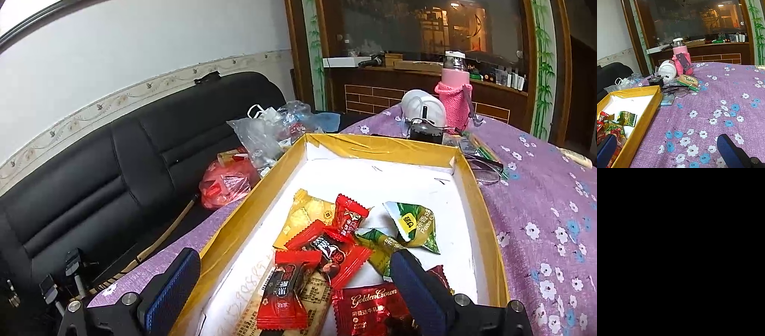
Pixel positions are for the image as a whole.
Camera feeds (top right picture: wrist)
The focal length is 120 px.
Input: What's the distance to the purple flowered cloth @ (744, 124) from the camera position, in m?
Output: 0.225m
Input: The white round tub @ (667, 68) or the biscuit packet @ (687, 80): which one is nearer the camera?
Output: the biscuit packet
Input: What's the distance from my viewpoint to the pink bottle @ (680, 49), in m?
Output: 0.542m
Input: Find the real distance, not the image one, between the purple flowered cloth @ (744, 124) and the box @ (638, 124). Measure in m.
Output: 0.234m
